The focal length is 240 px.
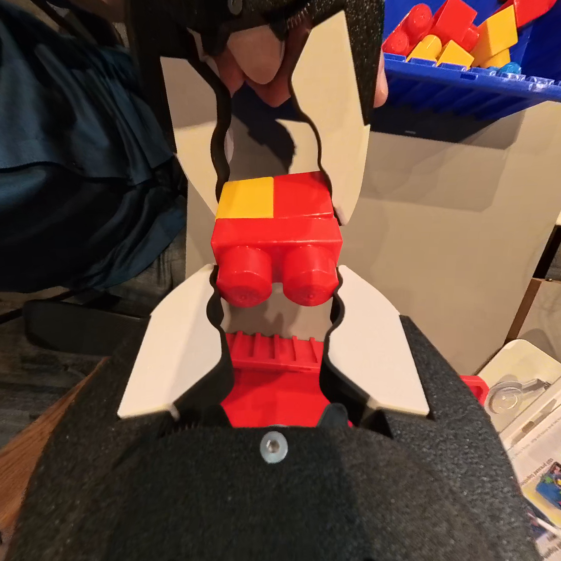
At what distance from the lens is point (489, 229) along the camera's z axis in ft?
1.239

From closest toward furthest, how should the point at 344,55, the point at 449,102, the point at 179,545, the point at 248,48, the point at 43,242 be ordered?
the point at 179,545 < the point at 344,55 < the point at 248,48 < the point at 449,102 < the point at 43,242

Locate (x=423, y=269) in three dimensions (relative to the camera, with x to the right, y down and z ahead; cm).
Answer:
(23.8, -1.8, 39.3)

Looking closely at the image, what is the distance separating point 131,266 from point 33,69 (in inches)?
11.70

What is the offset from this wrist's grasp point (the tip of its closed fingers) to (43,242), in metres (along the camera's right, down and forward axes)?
(-0.319, -0.044, 0.175)

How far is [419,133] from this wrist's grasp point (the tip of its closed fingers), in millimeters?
345

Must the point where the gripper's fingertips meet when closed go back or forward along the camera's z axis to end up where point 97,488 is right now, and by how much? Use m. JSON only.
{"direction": "back", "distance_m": 0.100}

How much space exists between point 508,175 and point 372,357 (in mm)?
462

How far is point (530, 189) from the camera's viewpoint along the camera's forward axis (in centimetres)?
36.3

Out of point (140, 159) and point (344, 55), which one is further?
point (140, 159)

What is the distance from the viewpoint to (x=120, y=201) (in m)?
0.400

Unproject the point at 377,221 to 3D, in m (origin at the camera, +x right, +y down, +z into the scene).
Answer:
(0.152, -0.093, 0.369)

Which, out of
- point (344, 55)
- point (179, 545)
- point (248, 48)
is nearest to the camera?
point (179, 545)

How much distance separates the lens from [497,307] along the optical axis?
0.415 m

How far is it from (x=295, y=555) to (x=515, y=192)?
51.8 centimetres

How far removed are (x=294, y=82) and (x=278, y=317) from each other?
0.340m

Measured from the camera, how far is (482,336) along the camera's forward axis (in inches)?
16.93

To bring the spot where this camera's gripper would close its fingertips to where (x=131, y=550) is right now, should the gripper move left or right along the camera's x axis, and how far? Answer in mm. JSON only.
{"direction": "left", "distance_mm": 22}

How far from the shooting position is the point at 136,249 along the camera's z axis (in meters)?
0.476

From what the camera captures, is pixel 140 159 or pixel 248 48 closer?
pixel 248 48

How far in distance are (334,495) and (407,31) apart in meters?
0.428

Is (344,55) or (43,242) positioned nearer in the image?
(344,55)

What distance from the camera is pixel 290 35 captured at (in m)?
0.119

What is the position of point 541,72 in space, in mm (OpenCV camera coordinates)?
(322, -256, 290)

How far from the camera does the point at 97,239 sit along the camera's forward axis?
0.396 metres

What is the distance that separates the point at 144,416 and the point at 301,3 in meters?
0.153

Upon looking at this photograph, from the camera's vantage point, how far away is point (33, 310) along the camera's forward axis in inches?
16.55
